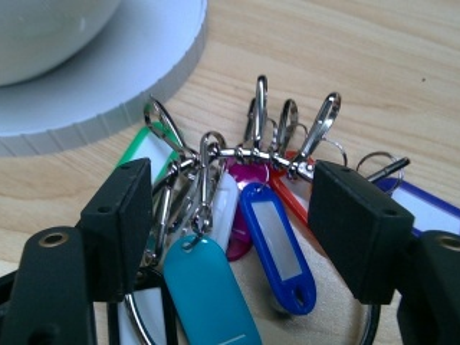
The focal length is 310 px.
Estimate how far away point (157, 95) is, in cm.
14.1
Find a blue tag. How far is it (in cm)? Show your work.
Position in the image: (210, 304)
Endpoints: (177, 309), (236, 284)
Apparent size = √((236 - 177)² + (309 - 284)²) = 64 px
Real size ≈ 2.1 cm
Distance = focal length × real size / apparent size = 310 × 2.1 / 64 = 10.2 cm
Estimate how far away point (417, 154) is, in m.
0.138
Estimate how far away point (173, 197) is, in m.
0.109
